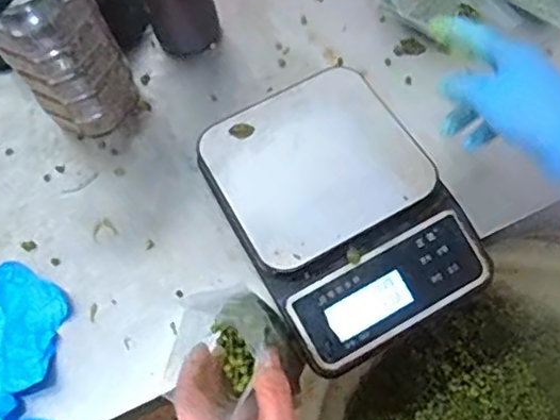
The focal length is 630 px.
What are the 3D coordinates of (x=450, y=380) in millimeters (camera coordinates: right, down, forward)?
(162, 161, 578)

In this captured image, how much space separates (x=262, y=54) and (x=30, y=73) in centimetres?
20.5

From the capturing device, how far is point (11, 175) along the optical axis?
0.579m

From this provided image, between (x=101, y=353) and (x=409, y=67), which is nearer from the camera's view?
(x=101, y=353)

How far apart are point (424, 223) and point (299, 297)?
10.6 cm

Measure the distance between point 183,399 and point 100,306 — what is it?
0.486 ft

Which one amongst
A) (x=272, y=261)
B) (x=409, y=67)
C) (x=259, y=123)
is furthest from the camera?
(x=409, y=67)

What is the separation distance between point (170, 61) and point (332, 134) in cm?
21.5

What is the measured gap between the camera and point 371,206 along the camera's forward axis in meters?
0.448

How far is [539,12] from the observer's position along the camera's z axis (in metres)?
0.552

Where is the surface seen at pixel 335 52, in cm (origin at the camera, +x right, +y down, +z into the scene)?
(5.5, -15.0, 59.8)

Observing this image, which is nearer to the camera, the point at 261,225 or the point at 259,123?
the point at 261,225

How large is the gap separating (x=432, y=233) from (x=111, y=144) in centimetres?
30.0

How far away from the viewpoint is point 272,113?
50.5 centimetres

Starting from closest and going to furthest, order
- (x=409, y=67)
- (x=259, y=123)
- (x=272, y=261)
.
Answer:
(x=272, y=261) < (x=259, y=123) < (x=409, y=67)

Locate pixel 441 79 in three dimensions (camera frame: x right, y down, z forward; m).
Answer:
(0.145, -0.117, 0.548)

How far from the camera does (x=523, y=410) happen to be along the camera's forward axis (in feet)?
1.834

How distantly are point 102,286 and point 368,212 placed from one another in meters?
0.220

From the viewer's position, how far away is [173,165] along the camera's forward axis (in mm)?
552

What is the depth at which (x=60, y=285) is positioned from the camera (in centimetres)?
51.3

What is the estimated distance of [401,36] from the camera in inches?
23.14

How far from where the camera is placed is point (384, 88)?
565 millimetres

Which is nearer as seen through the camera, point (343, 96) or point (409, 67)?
point (343, 96)
